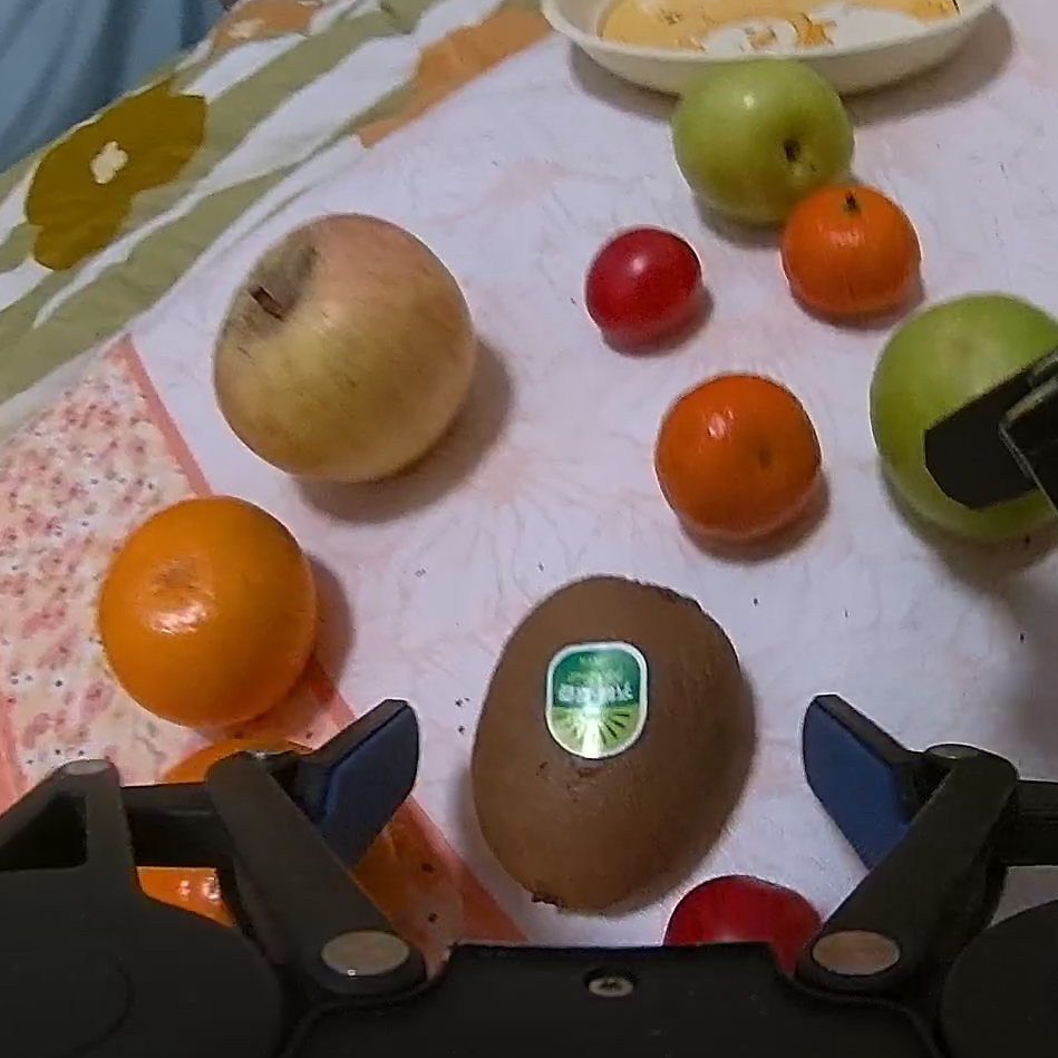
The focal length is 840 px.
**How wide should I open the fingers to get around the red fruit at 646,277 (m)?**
Looks like 0.031 m.

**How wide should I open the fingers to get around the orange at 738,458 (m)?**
Looks like 0.036 m.

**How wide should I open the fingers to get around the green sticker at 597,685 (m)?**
Looks like 0.018 m.

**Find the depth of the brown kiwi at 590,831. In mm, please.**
Looks like 139 mm.

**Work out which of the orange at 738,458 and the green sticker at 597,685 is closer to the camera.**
That would be the green sticker.

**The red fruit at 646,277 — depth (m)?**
Looks like 0.218 m.

